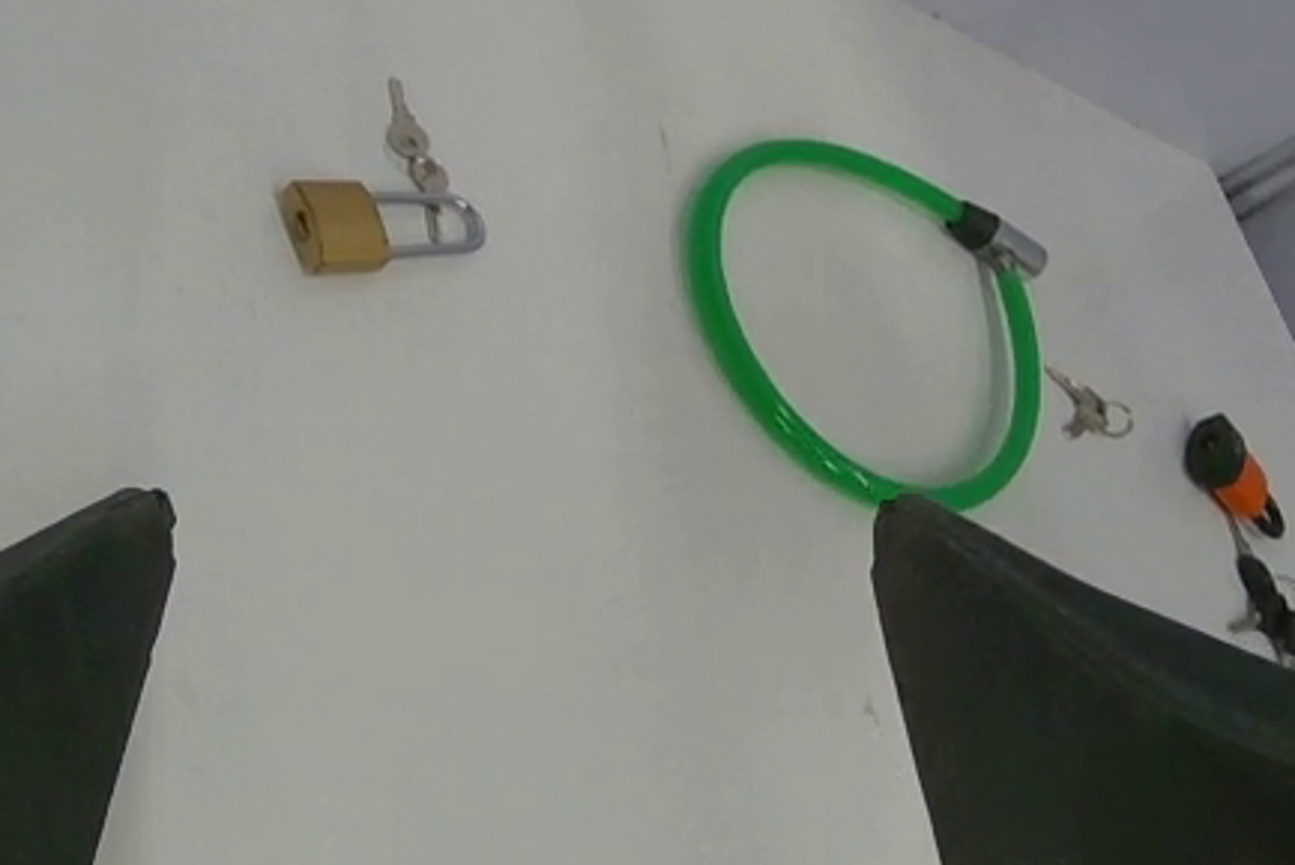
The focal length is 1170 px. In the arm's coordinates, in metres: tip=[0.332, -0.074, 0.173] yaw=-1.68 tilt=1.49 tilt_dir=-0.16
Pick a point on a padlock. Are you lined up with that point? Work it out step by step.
Padlock: at (336, 219)
Spot straight below the gripper: (129, 796)
Offset right in the picture ≈ 0.024 m
Offset up in the picture ≈ 0.172 m
Picture right, in the arm's axes = (cos(yaw), sin(yaw)) = (cos(-1.68), sin(-1.68)) = (-0.109, -0.994)
Picture up, in the arm's axes = (-sin(yaw), cos(yaw)) = (0.994, -0.109)
Move = offset right × picture right + offset up × picture up = 0.024 × (-0.109, -0.994) + 0.172 × (0.994, -0.109) = (0.168, -0.043) m
New position = tip + move = (0.332, -0.074) + (0.168, -0.043) = (0.500, -0.117) m
Length of the move = √(0.168² + (-0.043)²) = 0.173 m
Lined up (within 0.02 m)? 0.173 ≥ 0.02, so no
